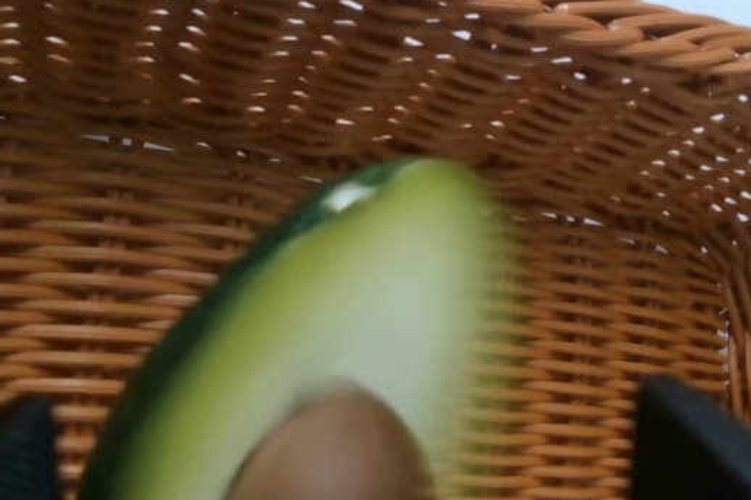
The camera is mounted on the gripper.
Q: Quick check: fingertips to the wicker basket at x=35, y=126, along the approach axis, how far?
A: Roughly 0.081 meters.
Q: Quick one: lateral offset from the jaws to the wicker basket?
A: 0.065 meters left.
Q: In the gripper frame, how far must I translate up or down so I'm aligned with the wicker basket?
A: 0.009 meters up.
